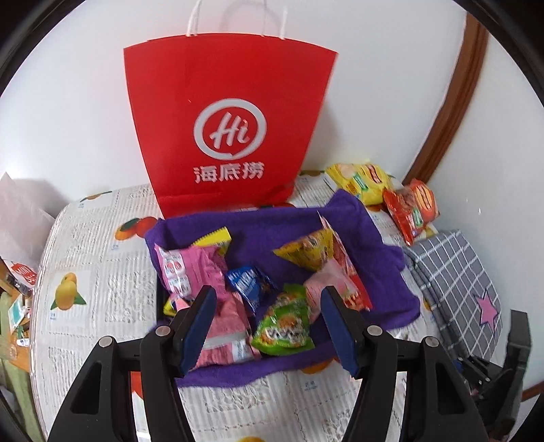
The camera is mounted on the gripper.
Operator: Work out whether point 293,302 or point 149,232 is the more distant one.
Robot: point 149,232
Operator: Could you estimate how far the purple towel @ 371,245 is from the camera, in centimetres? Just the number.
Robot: 30.8
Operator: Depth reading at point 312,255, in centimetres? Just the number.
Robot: 25.3
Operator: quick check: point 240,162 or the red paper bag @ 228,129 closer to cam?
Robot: red paper bag @ 228,129
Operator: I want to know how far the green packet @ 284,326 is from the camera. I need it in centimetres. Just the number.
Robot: 20.3
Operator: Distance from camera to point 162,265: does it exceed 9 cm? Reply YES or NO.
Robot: YES
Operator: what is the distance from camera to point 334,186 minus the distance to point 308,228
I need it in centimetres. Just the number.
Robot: 7.9
